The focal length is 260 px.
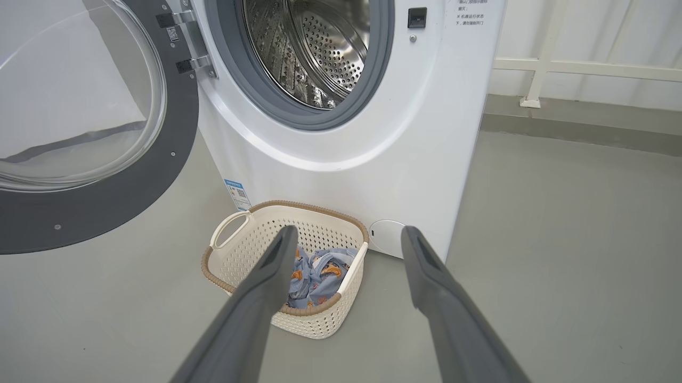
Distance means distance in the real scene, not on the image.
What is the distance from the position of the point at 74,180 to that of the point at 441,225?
574 millimetres

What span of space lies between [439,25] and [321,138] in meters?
0.252

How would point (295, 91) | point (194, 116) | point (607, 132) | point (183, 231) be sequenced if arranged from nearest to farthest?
point (194, 116)
point (295, 91)
point (183, 231)
point (607, 132)

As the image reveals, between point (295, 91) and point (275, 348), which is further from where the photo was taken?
point (295, 91)

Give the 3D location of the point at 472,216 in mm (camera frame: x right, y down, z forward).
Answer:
(328, 67, 645)

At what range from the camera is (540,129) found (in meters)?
0.909

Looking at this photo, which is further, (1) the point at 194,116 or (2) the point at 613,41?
(2) the point at 613,41

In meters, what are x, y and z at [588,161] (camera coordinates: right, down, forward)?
(0.773, -0.086, 0.789)

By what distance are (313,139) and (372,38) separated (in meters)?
0.202

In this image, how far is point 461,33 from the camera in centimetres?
27.6

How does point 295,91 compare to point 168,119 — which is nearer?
point 168,119

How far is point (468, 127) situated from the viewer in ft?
1.076

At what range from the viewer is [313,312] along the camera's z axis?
35.1 cm

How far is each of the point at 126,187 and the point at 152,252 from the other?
1.067 ft

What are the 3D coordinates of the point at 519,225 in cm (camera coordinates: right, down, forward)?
(42.3, 8.4, 61.2)

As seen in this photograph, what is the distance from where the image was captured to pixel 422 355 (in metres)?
0.413

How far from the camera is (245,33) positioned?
0.477m

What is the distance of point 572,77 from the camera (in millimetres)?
921

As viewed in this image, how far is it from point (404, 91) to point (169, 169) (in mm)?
430

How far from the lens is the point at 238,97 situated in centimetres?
50.3

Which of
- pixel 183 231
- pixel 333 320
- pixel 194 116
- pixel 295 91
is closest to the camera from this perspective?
pixel 333 320

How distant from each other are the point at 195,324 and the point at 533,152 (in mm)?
1057

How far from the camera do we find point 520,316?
445 mm
